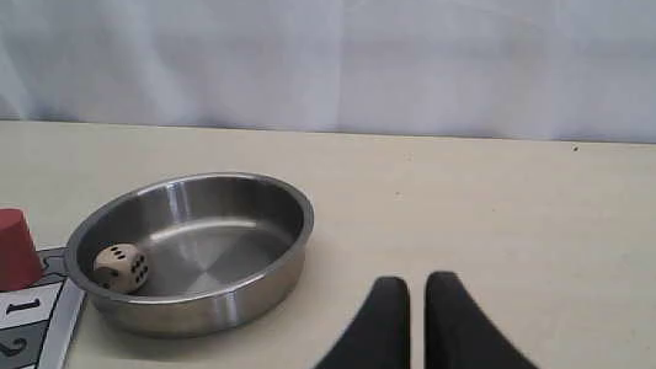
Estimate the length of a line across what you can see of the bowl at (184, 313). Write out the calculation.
True size ≈ 16.1 cm
Edges: (69, 273), (307, 239)
Size in pixels = √((307 − 69)² + (273 − 239)²) = 240 px
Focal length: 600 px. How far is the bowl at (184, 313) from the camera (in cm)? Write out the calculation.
Distance from the camera = focal length × true size / size in pixels = 600 × 16.1 / 240 = 40.2 cm
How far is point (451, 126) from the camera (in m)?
0.703
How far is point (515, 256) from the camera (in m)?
0.496
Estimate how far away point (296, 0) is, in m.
0.650
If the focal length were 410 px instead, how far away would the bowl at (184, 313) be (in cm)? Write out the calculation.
Distance from the camera = focal length × true size / size in pixels = 410 × 16.1 / 240 = 27.5 cm
